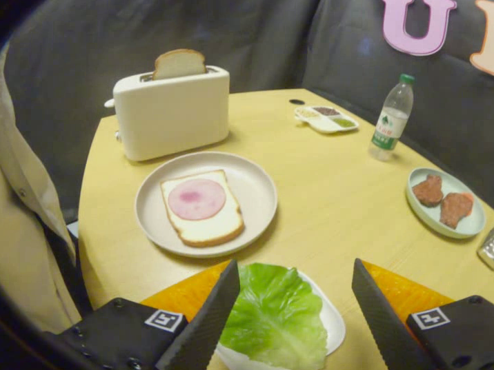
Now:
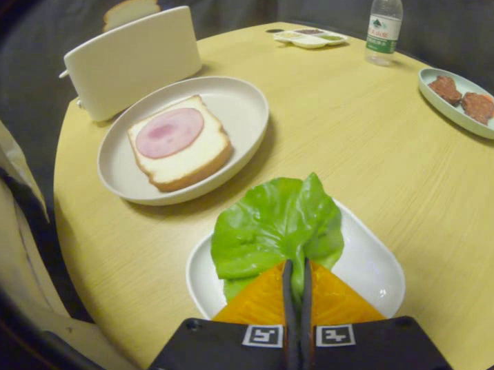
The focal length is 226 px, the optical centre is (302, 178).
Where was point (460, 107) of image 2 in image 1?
[438, 208]
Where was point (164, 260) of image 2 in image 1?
hidden
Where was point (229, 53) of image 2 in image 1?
[253, 123]
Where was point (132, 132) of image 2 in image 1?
[165, 188]
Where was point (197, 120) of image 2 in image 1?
[220, 196]
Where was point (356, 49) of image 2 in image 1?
[363, 139]
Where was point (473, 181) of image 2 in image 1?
[426, 274]
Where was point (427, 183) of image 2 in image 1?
hidden
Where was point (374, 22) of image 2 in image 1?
[383, 118]
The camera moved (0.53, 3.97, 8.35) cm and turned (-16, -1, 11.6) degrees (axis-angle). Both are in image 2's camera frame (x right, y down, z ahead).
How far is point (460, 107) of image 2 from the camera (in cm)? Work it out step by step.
Match in image 1: (438, 208)
Lens distortion: too large to triangulate
Depth by eye ~ 30.1 cm
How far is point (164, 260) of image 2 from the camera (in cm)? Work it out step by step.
Match in image 1: hidden, so can't triangulate
Depth by eye ~ 15.9 cm
